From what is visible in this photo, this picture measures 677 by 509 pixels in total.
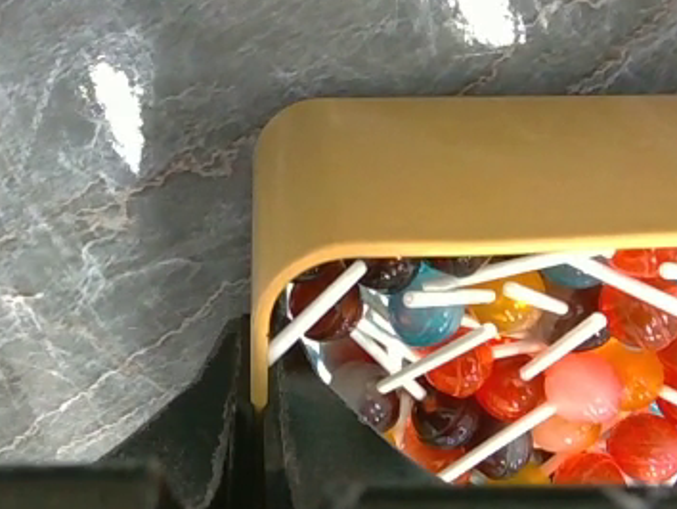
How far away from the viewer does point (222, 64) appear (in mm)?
134

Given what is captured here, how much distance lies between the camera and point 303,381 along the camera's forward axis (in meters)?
0.107

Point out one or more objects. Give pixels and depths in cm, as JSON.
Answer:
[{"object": "candies", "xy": [565, 372], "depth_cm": 14.9}, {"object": "gold tin", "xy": [545, 173], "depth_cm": 11.7}]

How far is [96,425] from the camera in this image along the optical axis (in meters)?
0.165

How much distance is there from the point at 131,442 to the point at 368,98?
79 mm

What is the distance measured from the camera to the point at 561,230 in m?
0.103

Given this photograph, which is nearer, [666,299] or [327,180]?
[327,180]

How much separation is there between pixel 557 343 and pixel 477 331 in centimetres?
1.6

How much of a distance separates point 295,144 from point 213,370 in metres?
0.041

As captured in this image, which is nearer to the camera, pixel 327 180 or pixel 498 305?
pixel 327 180

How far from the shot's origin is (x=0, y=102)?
0.132 m

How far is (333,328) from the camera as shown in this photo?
0.444ft

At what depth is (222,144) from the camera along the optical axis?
14.1 cm

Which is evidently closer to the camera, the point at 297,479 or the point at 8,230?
the point at 297,479

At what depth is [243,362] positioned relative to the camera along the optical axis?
0.383 feet

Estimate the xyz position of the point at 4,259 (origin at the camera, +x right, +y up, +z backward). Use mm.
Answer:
(-67, -1, -145)

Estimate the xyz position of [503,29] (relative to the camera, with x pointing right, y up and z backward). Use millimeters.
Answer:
(30, 41, -138)

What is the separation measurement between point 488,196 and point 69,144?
78 millimetres
